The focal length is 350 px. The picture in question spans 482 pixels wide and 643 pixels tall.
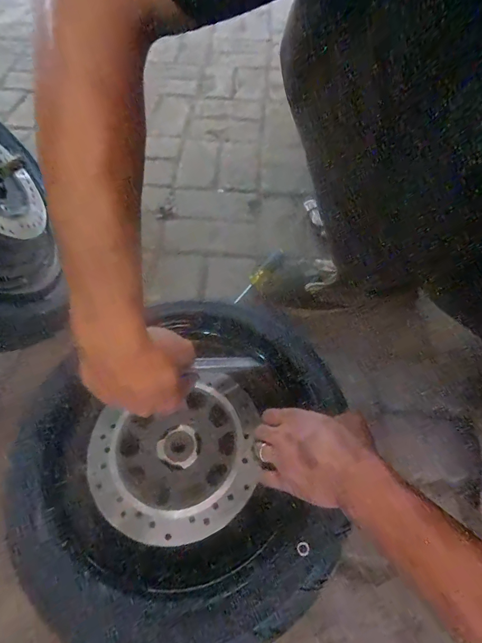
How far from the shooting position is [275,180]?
2.865 feet

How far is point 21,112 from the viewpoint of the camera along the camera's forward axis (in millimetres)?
1040

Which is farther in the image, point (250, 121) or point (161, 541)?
point (250, 121)

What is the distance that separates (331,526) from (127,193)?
38.8 centimetres

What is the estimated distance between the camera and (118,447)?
0.447 m

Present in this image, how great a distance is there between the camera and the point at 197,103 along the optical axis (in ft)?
3.406

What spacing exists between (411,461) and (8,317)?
0.637 metres

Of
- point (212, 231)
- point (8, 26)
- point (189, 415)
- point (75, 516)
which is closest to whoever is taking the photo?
point (75, 516)

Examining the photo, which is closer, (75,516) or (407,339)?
(75,516)

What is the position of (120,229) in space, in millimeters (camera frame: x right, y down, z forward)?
(-99, -75, 290)

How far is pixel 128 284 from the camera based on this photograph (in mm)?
304

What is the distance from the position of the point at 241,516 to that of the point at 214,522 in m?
0.031

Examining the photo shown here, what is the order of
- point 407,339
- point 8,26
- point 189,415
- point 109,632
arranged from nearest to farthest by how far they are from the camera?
point 109,632, point 189,415, point 407,339, point 8,26

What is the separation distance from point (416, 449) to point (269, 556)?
0.305 meters

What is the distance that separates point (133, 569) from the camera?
0.371 m

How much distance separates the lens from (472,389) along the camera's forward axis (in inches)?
21.12

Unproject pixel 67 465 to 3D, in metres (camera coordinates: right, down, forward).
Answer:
(-0.213, 0.176, 0.433)

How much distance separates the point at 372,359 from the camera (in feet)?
2.019

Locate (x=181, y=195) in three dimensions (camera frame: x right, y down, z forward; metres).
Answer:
(-0.145, -0.303, 0.851)

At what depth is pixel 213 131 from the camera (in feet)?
3.187

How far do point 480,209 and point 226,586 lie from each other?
51.7cm

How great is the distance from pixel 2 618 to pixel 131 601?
219 millimetres

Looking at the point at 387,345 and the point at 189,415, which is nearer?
the point at 189,415
